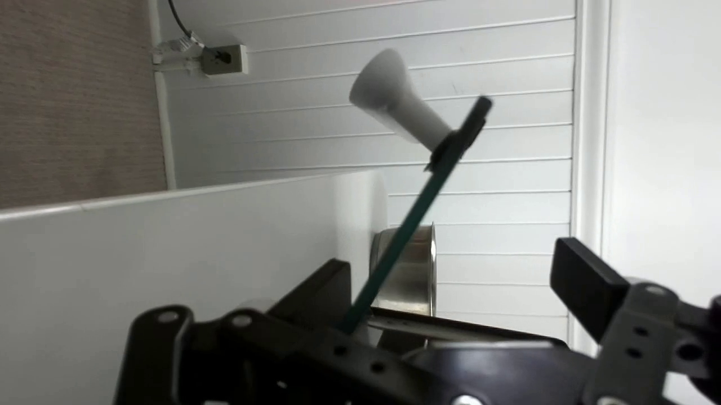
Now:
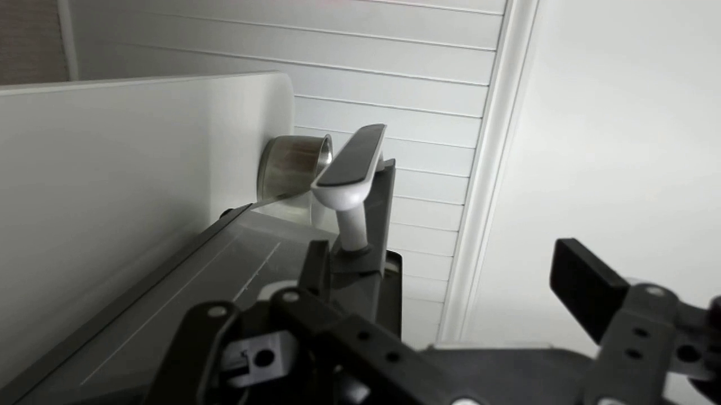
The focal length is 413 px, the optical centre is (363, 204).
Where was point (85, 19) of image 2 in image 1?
[189, 156]
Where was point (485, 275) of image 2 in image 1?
hidden
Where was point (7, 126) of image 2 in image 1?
[205, 227]
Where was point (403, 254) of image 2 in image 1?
hidden
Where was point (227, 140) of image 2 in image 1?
[347, 236]
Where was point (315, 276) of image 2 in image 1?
on the gripper
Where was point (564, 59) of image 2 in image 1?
[651, 120]
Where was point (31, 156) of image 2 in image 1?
[219, 256]
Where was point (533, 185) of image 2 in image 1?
[647, 255]
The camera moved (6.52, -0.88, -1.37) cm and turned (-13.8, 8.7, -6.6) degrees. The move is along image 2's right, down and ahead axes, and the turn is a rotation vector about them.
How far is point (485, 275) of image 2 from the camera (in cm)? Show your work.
In image 1: hidden, so can't triangulate
Estimated depth ≈ 126.7 cm
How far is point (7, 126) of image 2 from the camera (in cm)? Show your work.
In image 1: (205, 227)
Lens distortion: small
Corrected for the turn = (205, 227) rotated by (13.8, -8.7, 6.6) degrees = (128, 100)
Parallax in x = 128 − 7 = 121 px
Pixels from centre = 128 − 363 = -235 px
Depth = (focal length × move right − pixels from centre × move ahead) / parallax = (413 × 6.52 − (-235) × (-1.37)) / 121 = (2692.76 − 321.95) / 121 = 2370.81 / 121 = 19.6 cm
